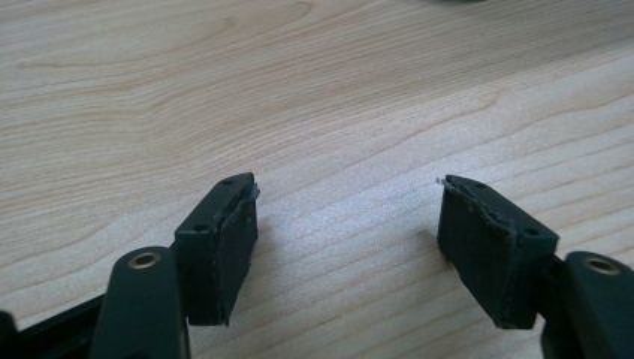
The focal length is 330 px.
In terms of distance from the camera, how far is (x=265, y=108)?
0.137 metres

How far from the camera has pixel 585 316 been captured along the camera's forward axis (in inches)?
2.02

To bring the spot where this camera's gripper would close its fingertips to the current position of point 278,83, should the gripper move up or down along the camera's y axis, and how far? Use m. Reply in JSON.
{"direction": "up", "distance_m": 0.050}

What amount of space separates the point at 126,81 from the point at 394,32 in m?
0.129

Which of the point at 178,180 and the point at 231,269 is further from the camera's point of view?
the point at 178,180

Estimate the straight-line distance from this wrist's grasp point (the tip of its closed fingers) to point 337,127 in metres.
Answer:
0.034

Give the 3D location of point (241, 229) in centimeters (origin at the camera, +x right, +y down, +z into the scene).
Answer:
(-1.9, 1.2, 8.1)

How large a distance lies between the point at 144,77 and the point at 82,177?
5.3cm

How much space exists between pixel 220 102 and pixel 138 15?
0.080 metres

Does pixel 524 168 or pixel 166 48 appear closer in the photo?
pixel 524 168

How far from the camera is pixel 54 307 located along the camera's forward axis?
0.097 m

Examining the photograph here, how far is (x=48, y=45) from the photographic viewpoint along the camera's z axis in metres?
0.156

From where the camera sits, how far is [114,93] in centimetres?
14.1

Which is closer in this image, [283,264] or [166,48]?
[283,264]

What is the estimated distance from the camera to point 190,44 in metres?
0.157

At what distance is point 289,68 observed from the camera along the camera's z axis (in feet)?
0.489

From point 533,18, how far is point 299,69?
126 millimetres

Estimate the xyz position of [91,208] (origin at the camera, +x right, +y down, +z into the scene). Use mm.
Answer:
(-79, 10, 113)

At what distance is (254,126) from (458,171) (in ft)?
0.266

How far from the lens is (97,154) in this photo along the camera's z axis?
12.5cm

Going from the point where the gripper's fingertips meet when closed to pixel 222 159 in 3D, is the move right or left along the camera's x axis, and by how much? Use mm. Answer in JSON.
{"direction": "left", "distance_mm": 46}

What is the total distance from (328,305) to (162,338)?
58 millimetres

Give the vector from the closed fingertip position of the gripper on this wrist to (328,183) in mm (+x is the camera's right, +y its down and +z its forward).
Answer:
(-6, -6, 5)

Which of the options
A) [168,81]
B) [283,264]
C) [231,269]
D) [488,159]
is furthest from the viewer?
[168,81]

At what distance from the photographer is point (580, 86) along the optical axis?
0.471 feet

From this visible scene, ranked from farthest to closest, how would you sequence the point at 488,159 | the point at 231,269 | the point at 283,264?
the point at 488,159, the point at 283,264, the point at 231,269

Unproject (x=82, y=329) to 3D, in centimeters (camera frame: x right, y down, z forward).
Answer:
(-4.4, 2.8, 6.1)
